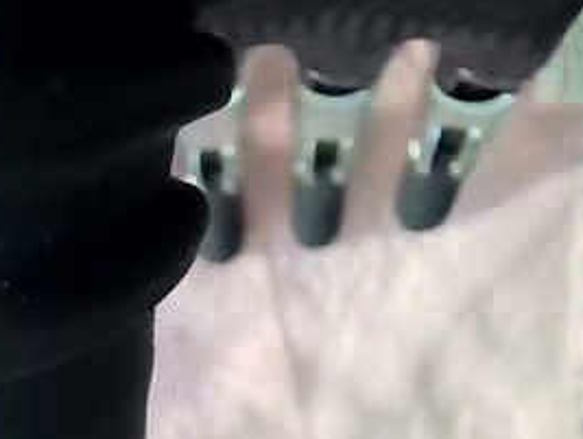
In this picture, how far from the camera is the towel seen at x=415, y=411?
It's 27.7 cm away.
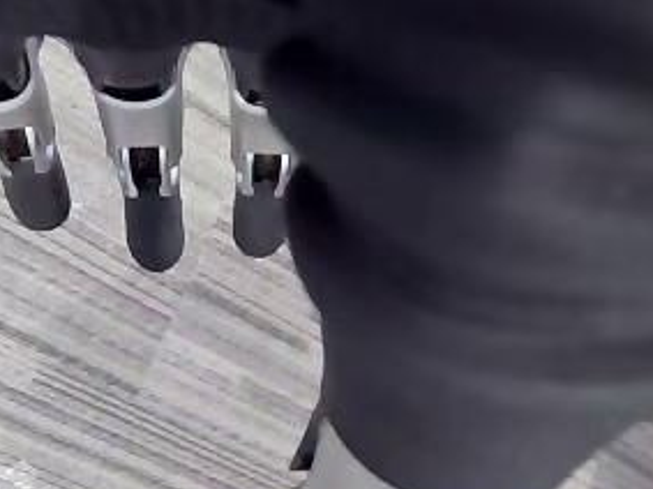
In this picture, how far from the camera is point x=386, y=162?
It's 7.0 cm away.
